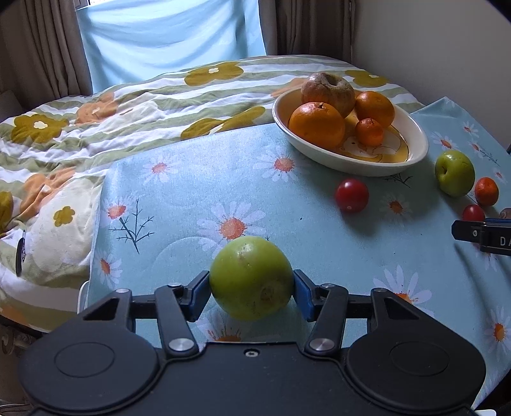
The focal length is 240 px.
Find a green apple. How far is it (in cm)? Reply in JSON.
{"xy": [251, 275], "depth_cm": 12.1}
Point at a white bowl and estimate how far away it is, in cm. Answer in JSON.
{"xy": [290, 100], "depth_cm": 29.2}
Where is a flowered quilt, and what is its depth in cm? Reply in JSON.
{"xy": [57, 150], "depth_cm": 67.0}
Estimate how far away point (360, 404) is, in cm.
3.9
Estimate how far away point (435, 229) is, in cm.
18.7
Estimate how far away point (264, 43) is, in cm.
118.6
